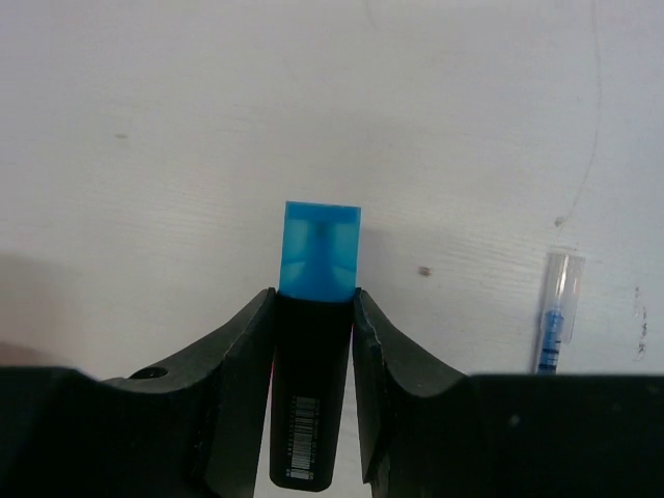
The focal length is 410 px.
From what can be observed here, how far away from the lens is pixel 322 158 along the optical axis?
23.3 centimetres

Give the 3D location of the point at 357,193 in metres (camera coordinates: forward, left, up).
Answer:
(0.229, -0.014, 0.035)

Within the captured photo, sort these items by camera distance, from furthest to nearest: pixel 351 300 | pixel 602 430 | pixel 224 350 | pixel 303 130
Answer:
pixel 303 130
pixel 351 300
pixel 224 350
pixel 602 430

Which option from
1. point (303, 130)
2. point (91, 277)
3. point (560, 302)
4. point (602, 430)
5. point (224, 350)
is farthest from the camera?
point (91, 277)

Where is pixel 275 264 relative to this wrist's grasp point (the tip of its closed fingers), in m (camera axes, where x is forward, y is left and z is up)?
(0.087, 0.027, 0.011)

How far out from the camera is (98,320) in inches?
10.14

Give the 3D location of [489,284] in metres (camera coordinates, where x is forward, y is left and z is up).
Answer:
(0.215, -0.083, -0.016)

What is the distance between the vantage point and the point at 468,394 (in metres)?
0.033

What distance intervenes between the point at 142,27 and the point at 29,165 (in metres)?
0.119

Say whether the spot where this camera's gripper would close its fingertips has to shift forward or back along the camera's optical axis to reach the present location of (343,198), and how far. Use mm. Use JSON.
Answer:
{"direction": "forward", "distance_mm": 81}

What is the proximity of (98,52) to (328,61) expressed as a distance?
0.155 meters

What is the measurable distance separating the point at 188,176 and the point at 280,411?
16.2cm

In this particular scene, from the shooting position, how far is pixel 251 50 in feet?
0.797

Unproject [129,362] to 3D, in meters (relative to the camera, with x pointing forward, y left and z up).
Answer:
(0.253, 0.127, -0.067)

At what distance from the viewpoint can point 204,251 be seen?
245 mm

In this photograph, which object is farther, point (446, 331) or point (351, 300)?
point (446, 331)

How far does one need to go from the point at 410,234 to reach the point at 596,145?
0.105m

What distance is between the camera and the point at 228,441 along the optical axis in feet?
0.221

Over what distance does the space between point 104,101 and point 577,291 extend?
0.302m

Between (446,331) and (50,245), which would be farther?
(50,245)

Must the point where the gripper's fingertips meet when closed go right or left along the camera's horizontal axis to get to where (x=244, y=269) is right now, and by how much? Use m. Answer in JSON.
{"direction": "left", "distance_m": 0.046}

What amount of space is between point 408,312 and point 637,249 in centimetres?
11.9

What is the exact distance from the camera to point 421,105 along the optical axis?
0.224 m

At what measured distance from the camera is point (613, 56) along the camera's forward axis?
20.6 cm

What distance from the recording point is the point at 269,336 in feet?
0.346

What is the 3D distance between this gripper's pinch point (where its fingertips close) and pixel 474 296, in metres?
0.106

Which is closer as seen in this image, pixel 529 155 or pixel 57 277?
pixel 529 155
